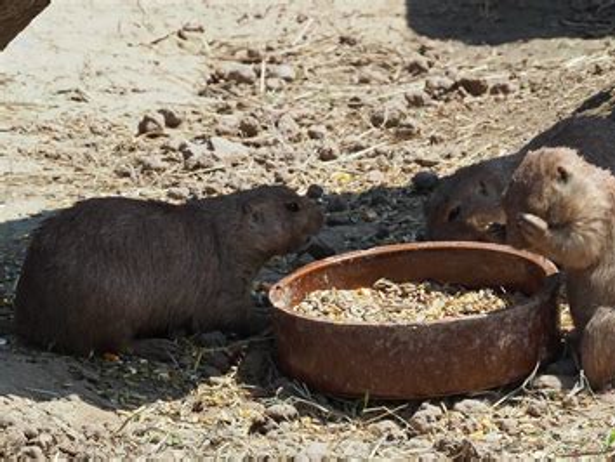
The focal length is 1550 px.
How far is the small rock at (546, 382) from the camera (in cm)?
777.3
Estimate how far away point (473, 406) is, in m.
7.586
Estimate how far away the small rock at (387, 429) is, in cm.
745.3
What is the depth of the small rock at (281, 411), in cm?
754.3
